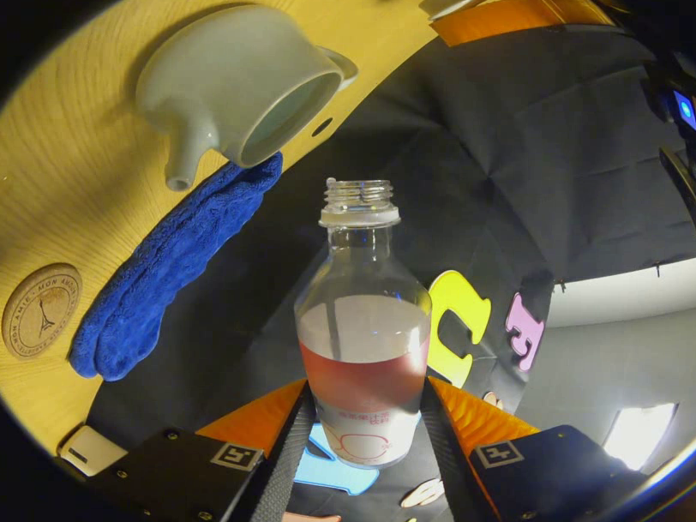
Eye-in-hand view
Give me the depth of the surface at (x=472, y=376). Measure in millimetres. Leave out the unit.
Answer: 739
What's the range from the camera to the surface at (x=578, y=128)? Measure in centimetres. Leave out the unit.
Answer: 59.5
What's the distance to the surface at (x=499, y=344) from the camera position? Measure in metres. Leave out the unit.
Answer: 0.838
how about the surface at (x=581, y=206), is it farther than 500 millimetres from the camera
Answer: Yes
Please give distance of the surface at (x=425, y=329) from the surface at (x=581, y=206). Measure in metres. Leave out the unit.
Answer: 1.076
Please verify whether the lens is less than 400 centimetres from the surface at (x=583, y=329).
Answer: Yes
